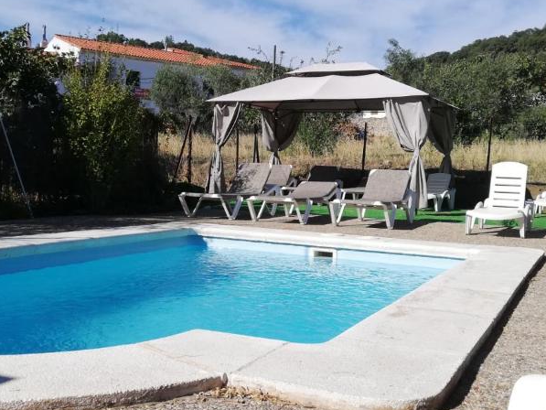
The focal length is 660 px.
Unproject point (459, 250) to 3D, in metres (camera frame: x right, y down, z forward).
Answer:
(2.23, 0.55, 8.07)

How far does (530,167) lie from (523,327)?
1197 cm

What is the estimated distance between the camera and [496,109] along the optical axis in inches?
890

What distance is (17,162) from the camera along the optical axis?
10673mm

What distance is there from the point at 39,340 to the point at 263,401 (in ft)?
9.32

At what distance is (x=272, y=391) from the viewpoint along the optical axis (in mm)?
3088

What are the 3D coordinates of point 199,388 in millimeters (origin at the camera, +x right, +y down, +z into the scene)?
(-352, 881, 3118)

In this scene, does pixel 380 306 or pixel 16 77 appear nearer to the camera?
pixel 380 306

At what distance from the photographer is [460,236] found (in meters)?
9.46

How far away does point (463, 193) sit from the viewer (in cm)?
1490

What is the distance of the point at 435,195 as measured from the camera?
12.9 metres

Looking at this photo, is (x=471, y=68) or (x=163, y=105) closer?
(x=471, y=68)

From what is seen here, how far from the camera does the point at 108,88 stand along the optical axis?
1095 cm

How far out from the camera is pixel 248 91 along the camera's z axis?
12.5 meters

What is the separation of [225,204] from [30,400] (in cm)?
874

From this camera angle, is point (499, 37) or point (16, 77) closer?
point (16, 77)

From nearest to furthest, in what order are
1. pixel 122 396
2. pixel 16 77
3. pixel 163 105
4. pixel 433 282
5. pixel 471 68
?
1. pixel 122 396
2. pixel 433 282
3. pixel 16 77
4. pixel 471 68
5. pixel 163 105

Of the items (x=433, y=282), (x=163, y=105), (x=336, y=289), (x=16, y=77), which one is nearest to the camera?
(x=433, y=282)

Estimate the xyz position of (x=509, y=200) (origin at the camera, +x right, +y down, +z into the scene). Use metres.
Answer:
(3.54, -0.05, 10.17)

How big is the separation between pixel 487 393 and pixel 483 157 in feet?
46.9

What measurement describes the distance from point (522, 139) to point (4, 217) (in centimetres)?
1630

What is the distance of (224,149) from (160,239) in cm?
913

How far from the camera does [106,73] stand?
433 inches
